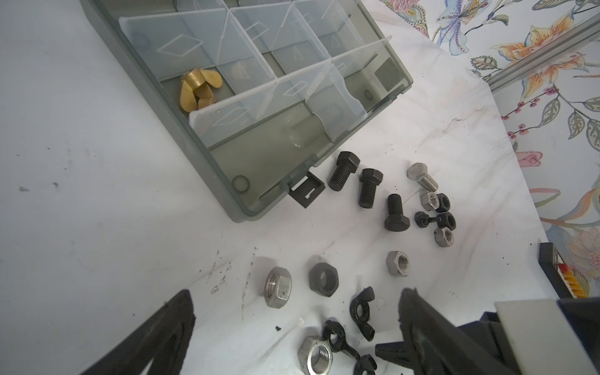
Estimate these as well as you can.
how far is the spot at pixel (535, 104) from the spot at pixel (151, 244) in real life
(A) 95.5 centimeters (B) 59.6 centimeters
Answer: A
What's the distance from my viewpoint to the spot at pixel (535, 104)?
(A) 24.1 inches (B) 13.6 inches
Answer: A
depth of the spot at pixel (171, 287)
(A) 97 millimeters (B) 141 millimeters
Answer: B
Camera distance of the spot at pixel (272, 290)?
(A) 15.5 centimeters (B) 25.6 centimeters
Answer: A
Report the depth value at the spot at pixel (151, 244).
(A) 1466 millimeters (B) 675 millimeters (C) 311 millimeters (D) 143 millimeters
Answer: D
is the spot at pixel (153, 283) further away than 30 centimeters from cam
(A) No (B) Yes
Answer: A
